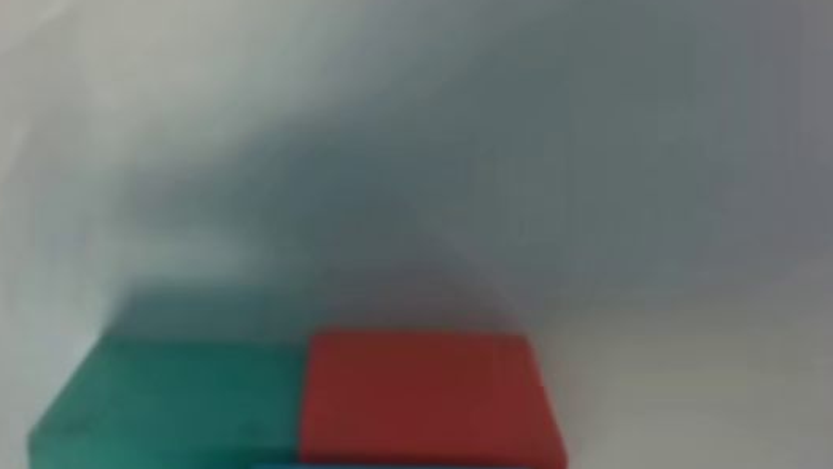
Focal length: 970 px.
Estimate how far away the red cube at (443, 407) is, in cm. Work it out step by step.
Actual size ≈ 4.4 cm
Opposite edges: (306, 367), (562, 443)
Size in pixels = √((562 − 306)² + (443 − 367)²) = 267 px
Distance = focal length × actual size ÷ size in pixels = 970 × 4.4 ÷ 267 = 16.0 cm
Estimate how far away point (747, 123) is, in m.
0.162
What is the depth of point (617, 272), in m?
0.170
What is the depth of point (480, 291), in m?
0.173
